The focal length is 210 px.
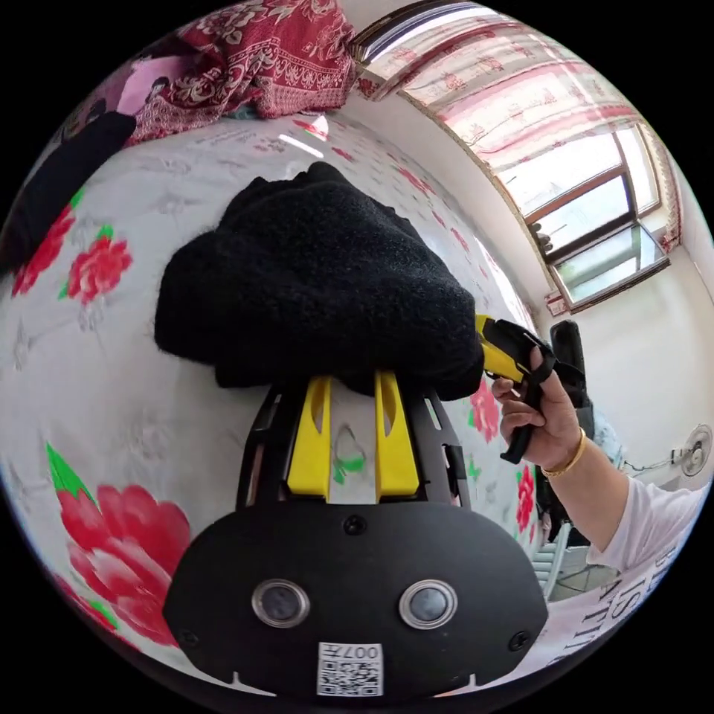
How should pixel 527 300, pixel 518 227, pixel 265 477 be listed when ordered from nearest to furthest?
pixel 265 477, pixel 518 227, pixel 527 300

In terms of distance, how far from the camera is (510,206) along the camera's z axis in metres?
1.01

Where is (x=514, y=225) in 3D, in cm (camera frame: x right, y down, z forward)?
(121.7, -107.0, 113.9)

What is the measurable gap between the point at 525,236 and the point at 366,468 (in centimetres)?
202.0

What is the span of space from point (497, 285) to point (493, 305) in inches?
15.23

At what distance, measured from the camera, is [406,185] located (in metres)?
0.65

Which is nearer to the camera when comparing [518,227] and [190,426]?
[190,426]

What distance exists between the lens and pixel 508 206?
1.01m

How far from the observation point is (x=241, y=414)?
5.50 inches

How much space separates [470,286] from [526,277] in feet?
5.69

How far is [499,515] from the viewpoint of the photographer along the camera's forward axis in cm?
30.4

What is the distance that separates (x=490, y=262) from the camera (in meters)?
1.09

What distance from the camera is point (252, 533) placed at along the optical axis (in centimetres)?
4.1

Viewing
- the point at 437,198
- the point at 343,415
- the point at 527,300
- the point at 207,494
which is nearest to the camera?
the point at 207,494

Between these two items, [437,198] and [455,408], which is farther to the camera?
[437,198]

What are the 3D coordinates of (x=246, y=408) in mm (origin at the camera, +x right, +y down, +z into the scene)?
(-85, 35, 144)

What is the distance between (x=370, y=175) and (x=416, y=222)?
0.688ft

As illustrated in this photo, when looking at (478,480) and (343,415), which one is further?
(478,480)

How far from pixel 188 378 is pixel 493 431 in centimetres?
49.6

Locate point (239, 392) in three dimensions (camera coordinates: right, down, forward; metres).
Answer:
(-0.091, 0.022, 0.144)

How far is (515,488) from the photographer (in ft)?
1.22

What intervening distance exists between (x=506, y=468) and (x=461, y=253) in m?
0.73

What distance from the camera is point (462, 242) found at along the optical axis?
780 millimetres
